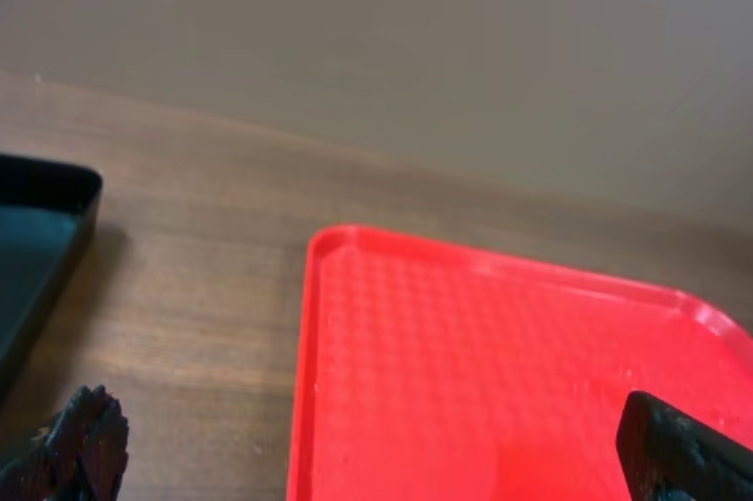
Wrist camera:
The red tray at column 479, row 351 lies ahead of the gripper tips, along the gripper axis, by 21.7 cm.
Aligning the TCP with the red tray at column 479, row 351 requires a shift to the right.
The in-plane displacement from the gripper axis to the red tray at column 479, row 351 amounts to 7.7 cm to the right and 15.4 cm down.
